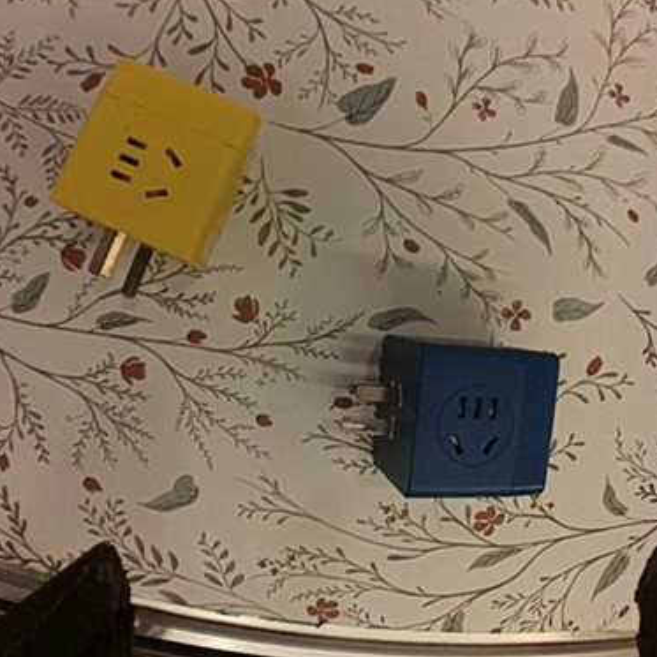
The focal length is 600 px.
Operator: If the image were rotated 180 degrees in its own plane, which side of the yellow plug seen at [154, 168] would the blue cube plug seen at [467, 413] be on, right or left?
Robot: left
Operator: Which way should a virtual pan shift the view, right or left, so that the yellow plug seen at [154, 168] drifts toward the edge?
Robot: right
Operator: With y measured upward from the image's bottom edge, is the y of the blue cube plug seen at [467, 413] greater than the y of the yellow plug seen at [154, 168]?
Robot: no
Operator: Using the usual image convention with the origin at the top-left corner, which has a greater row index: the blue cube plug seen at [467, 413] or the yellow plug seen at [154, 168]?
Robot: the blue cube plug
